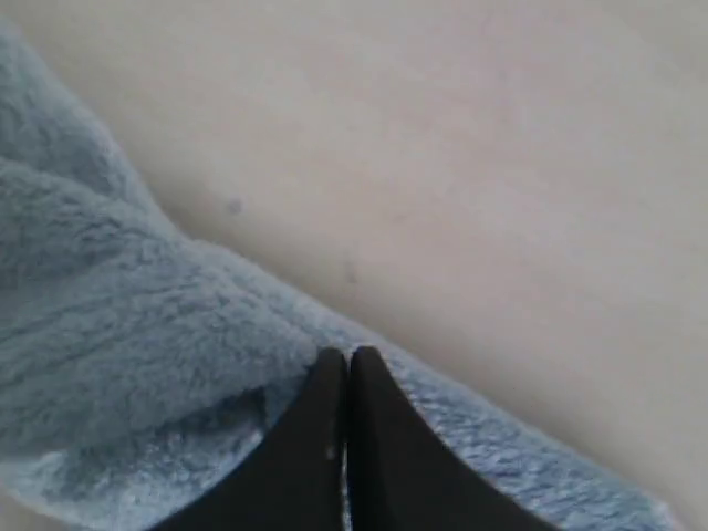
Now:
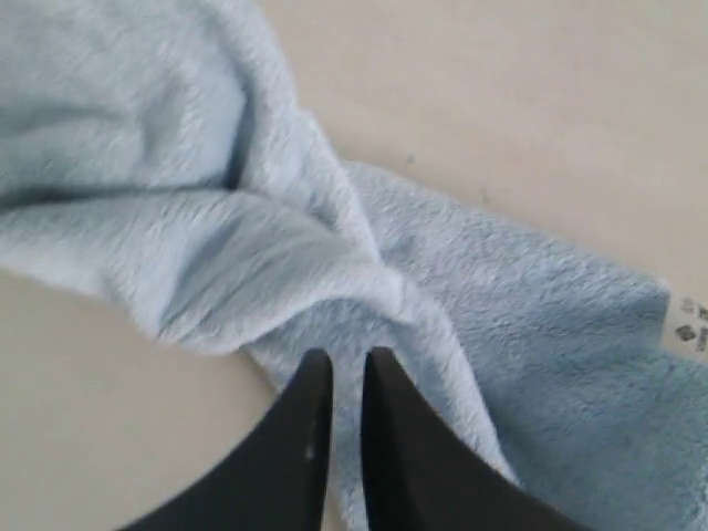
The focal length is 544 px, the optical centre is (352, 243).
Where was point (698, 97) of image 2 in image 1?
[705, 116]
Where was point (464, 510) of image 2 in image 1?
on the gripper
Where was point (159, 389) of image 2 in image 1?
out of view
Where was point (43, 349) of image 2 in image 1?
out of view
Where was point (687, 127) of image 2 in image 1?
[679, 168]
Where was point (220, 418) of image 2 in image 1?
out of view
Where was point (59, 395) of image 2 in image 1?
out of view
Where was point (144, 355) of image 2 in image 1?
out of view
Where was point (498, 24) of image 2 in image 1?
out of view
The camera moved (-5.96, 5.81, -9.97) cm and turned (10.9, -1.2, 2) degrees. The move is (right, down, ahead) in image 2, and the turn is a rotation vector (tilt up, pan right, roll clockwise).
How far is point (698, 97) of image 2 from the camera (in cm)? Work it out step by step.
Match in image 1: (705, 116)
Lens distortion: small
Without the rotation = (705, 116) rotated by (-10.9, 1.2, -2) degrees = (708, 209)
Shift in y = 209 - 97 = 112 px
Pixels from centre = 209 - 243 = -34 px
Depth = (focal length × move down - pixels from centre × move ahead) / shift = (544 × 5.81 - (-34) × (-9.97)) / 112 = (3160.64 - 338.98) / 112 = 2821.66 / 112 = 25.2 cm
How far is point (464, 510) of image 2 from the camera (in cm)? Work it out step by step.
Match in image 1: it moves with the camera, so can't triangulate
Estimated depth ≈ 6.3 cm
